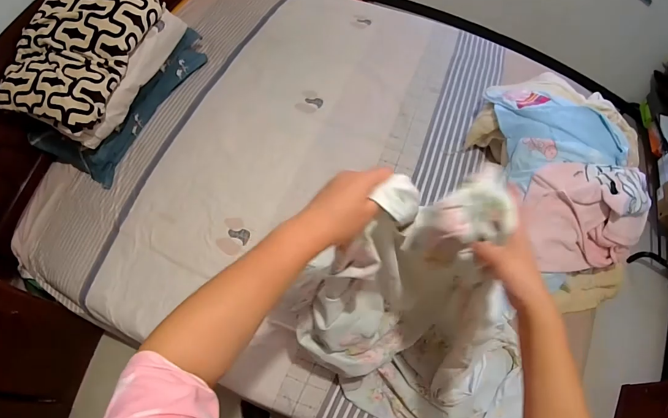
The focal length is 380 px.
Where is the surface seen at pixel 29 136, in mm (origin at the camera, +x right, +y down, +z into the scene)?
(-1195, -340, 1117)

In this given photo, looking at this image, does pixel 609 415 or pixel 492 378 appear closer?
pixel 492 378

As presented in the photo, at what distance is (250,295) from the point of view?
38.0 centimetres

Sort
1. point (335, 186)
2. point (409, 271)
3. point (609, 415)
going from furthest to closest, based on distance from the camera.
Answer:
point (609, 415), point (409, 271), point (335, 186)

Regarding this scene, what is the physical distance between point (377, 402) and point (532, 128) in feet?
3.009

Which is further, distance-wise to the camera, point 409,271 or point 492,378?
point 492,378

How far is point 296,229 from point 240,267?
0.073m

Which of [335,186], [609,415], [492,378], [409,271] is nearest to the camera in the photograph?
[335,186]

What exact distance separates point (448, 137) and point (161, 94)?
114.8 cm

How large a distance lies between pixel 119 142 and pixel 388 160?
1004 millimetres

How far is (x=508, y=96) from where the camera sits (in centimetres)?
112.5

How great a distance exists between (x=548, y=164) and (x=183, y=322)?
1.023 meters

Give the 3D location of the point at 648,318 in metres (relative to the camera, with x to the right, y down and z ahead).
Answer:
(1.770, 0.527, 1.483)

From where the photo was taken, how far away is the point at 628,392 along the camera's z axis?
1.175 metres

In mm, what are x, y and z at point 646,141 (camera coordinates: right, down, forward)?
(2182, -560, 1935)

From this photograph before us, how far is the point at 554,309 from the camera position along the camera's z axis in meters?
0.372

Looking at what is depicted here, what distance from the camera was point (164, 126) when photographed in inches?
53.47

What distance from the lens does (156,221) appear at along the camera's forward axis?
1.207 metres

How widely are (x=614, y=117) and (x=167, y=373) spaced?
1.354 meters

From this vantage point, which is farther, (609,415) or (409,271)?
(609,415)

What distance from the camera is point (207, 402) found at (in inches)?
12.39

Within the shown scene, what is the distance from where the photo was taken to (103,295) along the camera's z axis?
3.493ft

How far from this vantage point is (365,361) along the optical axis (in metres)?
0.803
